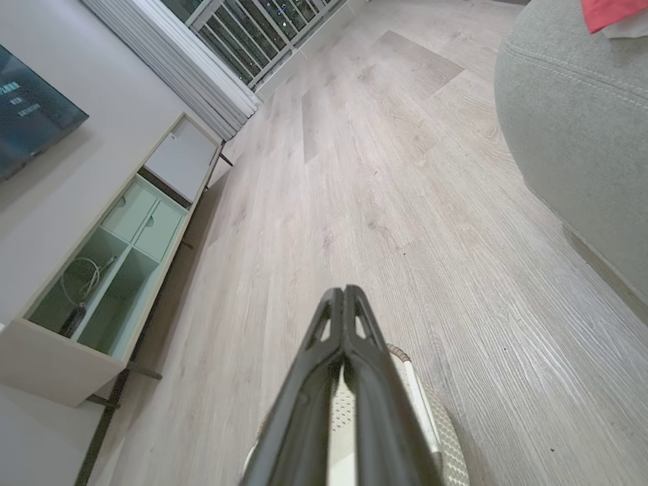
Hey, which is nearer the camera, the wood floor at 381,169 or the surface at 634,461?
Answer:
The surface at 634,461
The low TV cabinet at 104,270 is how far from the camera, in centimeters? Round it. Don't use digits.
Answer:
One hundred fifty-one centimetres
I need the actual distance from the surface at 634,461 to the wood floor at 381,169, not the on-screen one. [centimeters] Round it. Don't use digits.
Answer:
Ninety-five centimetres
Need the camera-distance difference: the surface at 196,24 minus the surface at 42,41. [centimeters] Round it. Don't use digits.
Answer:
One hundred thirty-five centimetres
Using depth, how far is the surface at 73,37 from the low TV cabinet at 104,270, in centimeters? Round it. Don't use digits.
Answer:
Two hundred forty centimetres
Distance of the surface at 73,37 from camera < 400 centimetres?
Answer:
Yes
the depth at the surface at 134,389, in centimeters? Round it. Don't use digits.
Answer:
One hundred forty-eight centimetres
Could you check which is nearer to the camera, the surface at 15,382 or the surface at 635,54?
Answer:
The surface at 635,54
